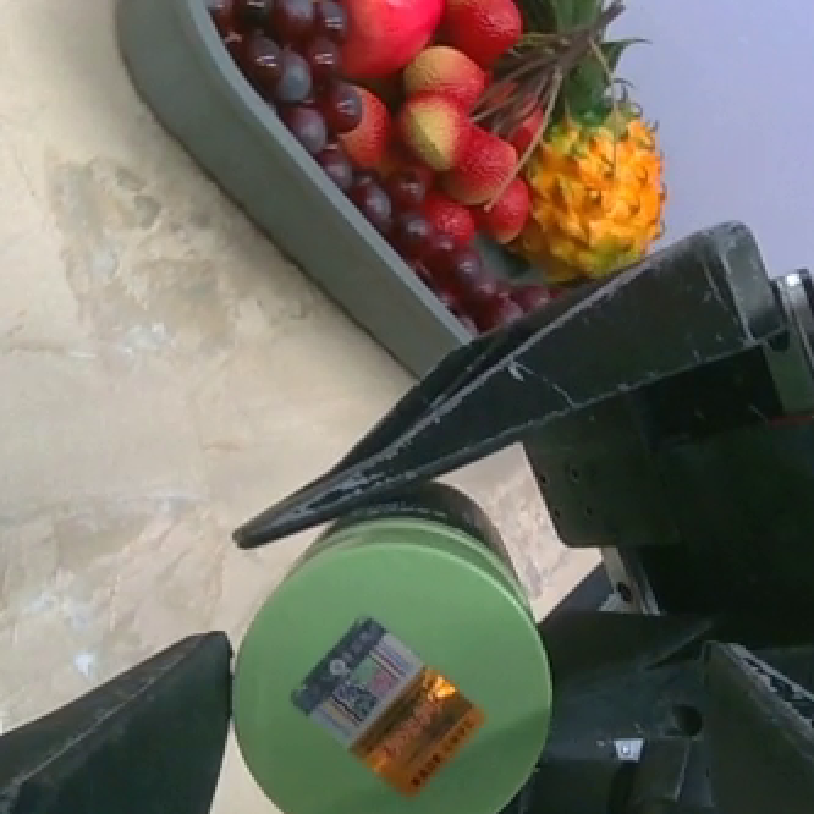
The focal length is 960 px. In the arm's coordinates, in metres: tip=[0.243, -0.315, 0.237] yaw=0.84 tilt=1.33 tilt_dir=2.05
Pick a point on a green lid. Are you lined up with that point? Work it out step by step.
Green lid: at (392, 690)
Where the gripper would land if it went straight down: (461, 658)
Offset right in the picture ≈ -0.006 m
Offset up in the picture ≈ -0.005 m
Picture right, in the arm's axes = (cos(yaw), sin(yaw)) = (cos(0.84), sin(0.84)) = (0.667, 0.745)
Picture up, in the arm's axes = (-sin(yaw), cos(yaw)) = (-0.745, 0.667)
Move = offset right × picture right + offset up × picture up = -0.006 × (0.667, 0.745) + (-0.005) × (-0.745, 0.667) = (0.000, -0.008) m
Target = tip + move = (0.243, -0.315) + (0.000, -0.008) = (0.243, -0.323) m
Distance to move = √(0.000² + (-0.008)²) = 0.008 m
Lined up (within 0.02 m)? 0.008 < 0.02, so yes
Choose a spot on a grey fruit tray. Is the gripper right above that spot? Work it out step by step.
Grey fruit tray: at (187, 77)
Where the gripper would land if it went straight down: (461, 658)
Offset right in the picture ≈ 0.058 m, after correcting for the viewing angle (in raw pixels, the point is left of the landing spot)
Offset up in the picture ≈ 0.238 m
Picture right, in the arm's axes = (cos(yaw), sin(yaw)) = (cos(0.84), sin(0.84)) = (0.667, 0.745)
Picture up, in the arm's axes = (-sin(yaw), cos(yaw)) = (-0.745, 0.667)
Move = offset right × picture right + offset up × picture up = 0.058 × (0.667, 0.745) + 0.238 × (-0.745, 0.667) = (-0.139, 0.202) m
Target = tip + move = (0.243, -0.315) + (-0.139, 0.202) = (0.104, -0.113) m
Distance to move = √((-0.139)² + 0.202²) = 0.245 m
Lined up (within 0.02 m)? 0.245 ≥ 0.02, so no
